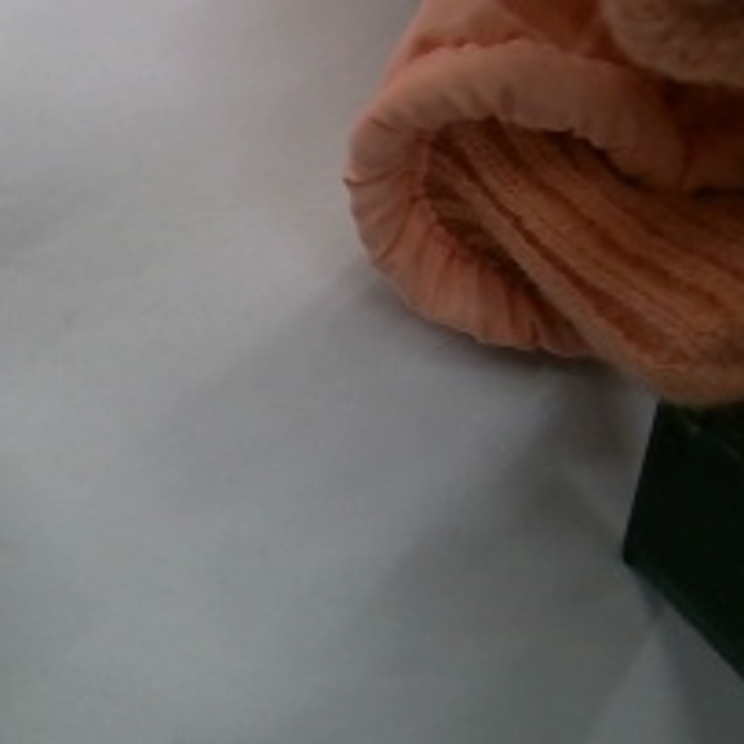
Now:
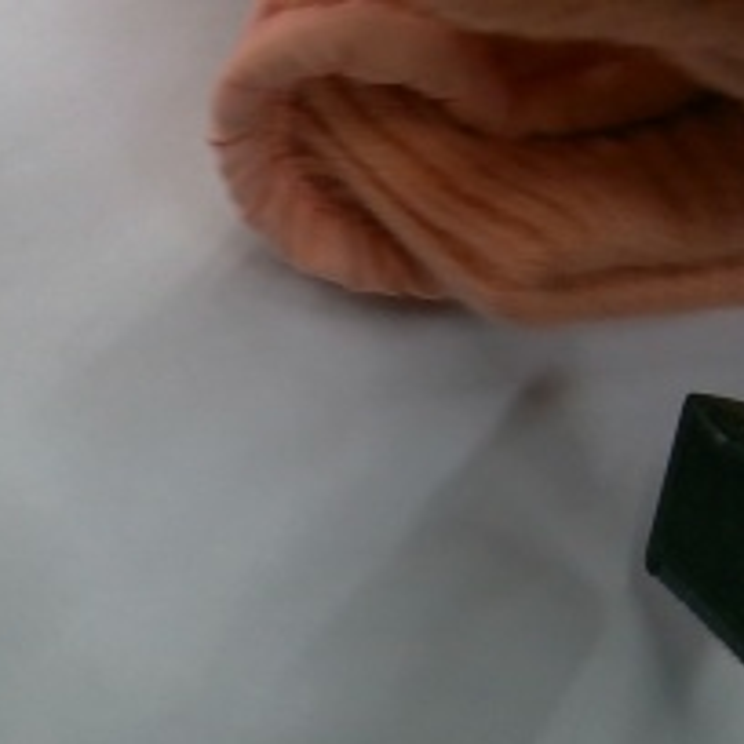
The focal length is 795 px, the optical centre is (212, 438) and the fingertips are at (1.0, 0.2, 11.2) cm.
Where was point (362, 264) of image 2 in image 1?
[497, 316]
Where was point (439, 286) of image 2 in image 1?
[581, 346]
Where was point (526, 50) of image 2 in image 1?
[701, 96]
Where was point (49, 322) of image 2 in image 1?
[154, 350]
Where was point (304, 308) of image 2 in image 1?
[422, 352]
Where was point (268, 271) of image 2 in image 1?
[387, 314]
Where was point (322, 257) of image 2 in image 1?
[453, 305]
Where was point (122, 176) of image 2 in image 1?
[242, 203]
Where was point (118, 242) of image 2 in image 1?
[232, 271]
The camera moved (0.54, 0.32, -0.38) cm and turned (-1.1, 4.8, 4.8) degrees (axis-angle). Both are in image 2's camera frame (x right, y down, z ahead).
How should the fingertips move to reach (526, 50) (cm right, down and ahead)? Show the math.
In image 1: (701, 96)
Lens distortion: small
Without the rotation = (701, 96) rotated by (1.1, -4.8, -4.8) degrees = (588, 58)
Shift in x = 588 - 526 = 62 px
Pixels from centre = 588 - 212 = 376 px
Depth = (focal length × move right - pixels from centre × move ahead) / shift = (795 × 0.54 - 376 × (-0.38)) / 62 = (429.3 - (-142.88)) / 62 = 572.18 / 62 = 9.2 cm
Right of the camera = (x - centre x) × depth / focal length = (526 - 212) × 9.2 / 795 = 3.6 cm
Down from the camera = (y - centre y) × depth / focal length = (50 - 438) × 9.2 / 795 = -4.5 cm
Offset = (right, down, depth) - fingertips = (3.6, -4.5, 9.2) - (1.0, 0.2, 11.2) = (2.6, -4.7, -2.0) cm
Between the fingers? no
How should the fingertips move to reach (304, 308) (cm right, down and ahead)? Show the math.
In image 1: (422, 352)
Lens distortion: small
Without the rotation = (422, 352) rotated by (1.1, -4.8, -4.8) degrees = (344, 324)
Shift in x = 344 - 304 = 40 px
Pixels from centre = 344 - 212 = 132 px
Depth = (focal length × move right - pixels from centre × move ahead) / shift = (795 × 0.54 - 132 × (-0.38)) / 40 = (429.3 - (-50.16)) / 40 = 479.46 / 40 = 12.0 cm
Right of the camera = (x - centre x) × depth / focal length = (304 - 212) × 12.0 / 795 = 1.4 cm
Down from the camera = (y - centre y) × depth / focal length = (308 - 438) × 12.0 / 795 = -2.0 cm
Offset = (right, down, depth) - fingertips = (1.4, -2.0, 12.0) - (1.0, 0.2, 11.2) = (0.4, -2.2, 0.8) cm
Between the fingers? no
